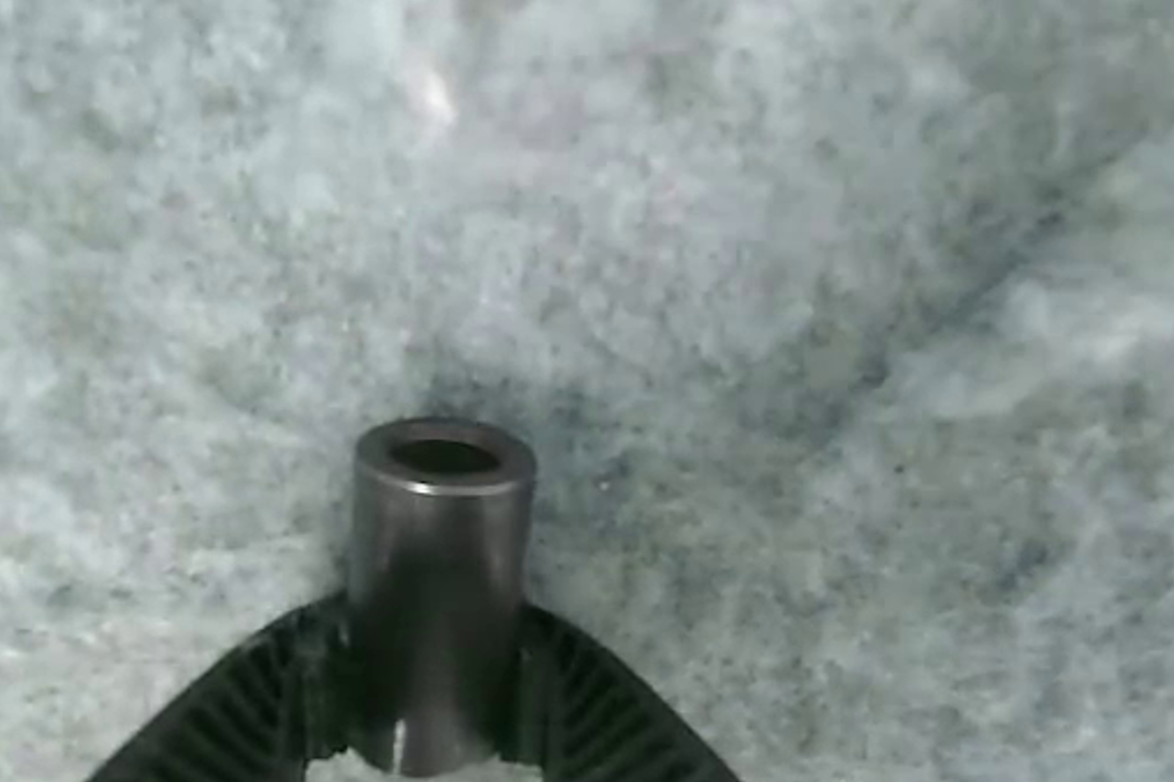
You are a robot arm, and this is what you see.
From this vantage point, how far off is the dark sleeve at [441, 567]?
About 0.102 m.
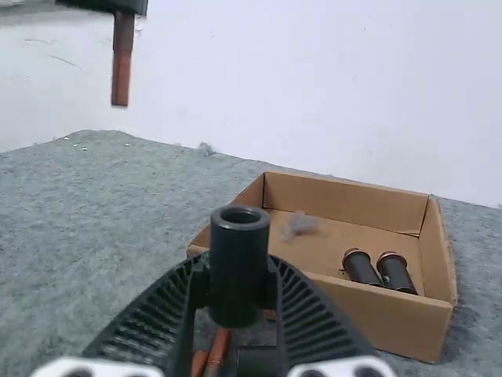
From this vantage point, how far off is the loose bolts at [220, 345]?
About 0.203 m.
